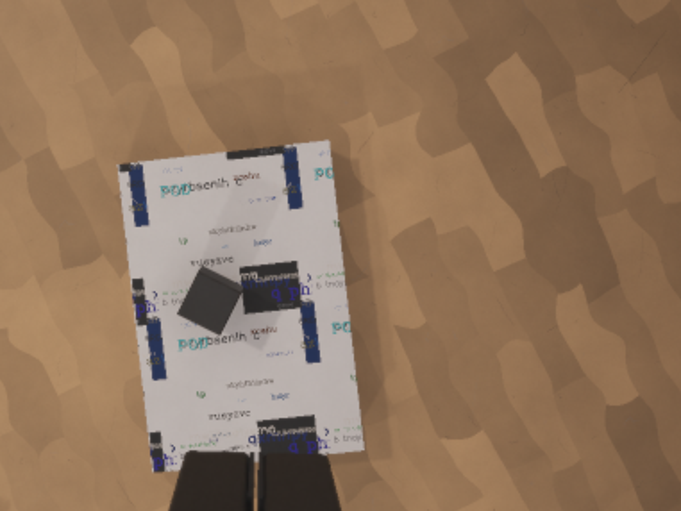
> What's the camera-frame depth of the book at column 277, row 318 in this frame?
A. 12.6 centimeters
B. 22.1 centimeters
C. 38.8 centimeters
C
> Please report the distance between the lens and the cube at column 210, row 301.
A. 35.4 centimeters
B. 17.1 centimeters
A
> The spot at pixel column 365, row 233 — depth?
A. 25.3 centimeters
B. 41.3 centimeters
B
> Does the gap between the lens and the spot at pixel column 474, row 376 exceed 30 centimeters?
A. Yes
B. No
A
